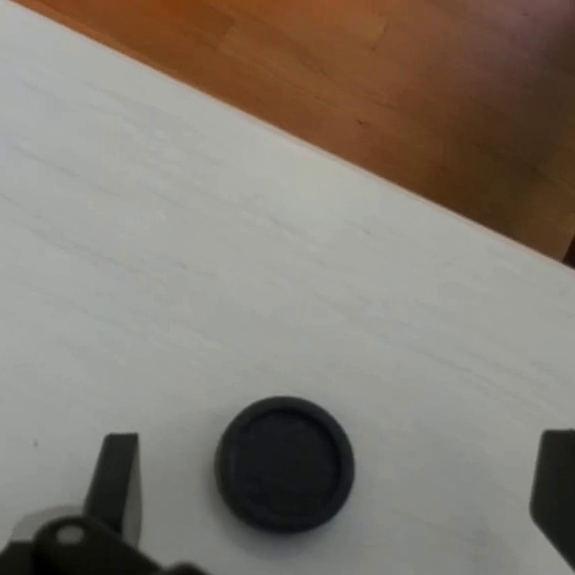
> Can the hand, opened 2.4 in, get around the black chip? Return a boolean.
true
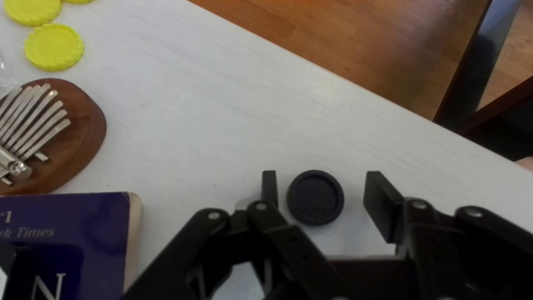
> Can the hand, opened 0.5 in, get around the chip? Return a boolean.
false
